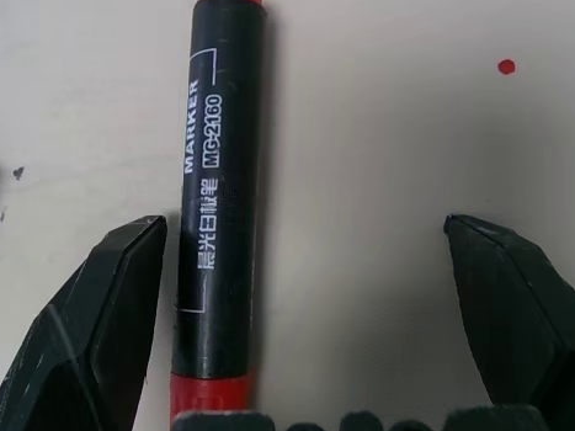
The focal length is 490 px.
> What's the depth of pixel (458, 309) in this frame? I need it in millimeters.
Maybe 118 millimeters.
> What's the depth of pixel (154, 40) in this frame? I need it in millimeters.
Maybe 125 millimeters.
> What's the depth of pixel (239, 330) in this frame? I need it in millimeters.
Maybe 109 millimeters.
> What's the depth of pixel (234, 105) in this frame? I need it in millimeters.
Maybe 110 millimeters.
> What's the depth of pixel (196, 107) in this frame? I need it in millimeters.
Maybe 111 millimeters.
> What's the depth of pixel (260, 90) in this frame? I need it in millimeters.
Maybe 117 millimeters.
